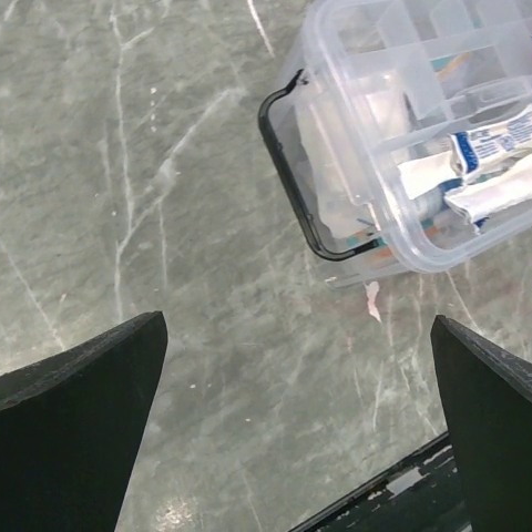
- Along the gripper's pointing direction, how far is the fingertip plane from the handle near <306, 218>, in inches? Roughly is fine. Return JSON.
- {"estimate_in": 5}
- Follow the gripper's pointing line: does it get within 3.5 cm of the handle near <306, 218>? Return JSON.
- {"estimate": false}
